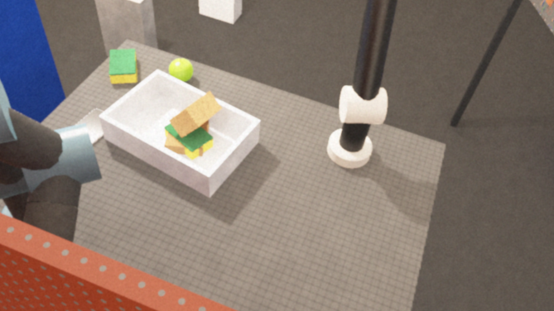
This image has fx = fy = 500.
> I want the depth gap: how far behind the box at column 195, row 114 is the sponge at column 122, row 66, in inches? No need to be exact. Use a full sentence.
The distance from the camera to the sponge at column 122, row 66 exceeds that to the box at column 195, row 114 by 7 inches.
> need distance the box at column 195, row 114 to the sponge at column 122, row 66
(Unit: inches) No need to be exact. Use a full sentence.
The sponge at column 122, row 66 lies at a distance from the box at column 195, row 114 of about 13 inches.
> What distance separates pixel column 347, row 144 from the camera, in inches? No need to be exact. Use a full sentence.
The distance from the camera to pixel column 347, row 144 is 45 inches.
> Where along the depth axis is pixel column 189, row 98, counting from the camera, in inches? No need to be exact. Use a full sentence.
The photo places pixel column 189, row 98 at a depth of 48 inches.
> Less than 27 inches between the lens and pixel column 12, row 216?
no
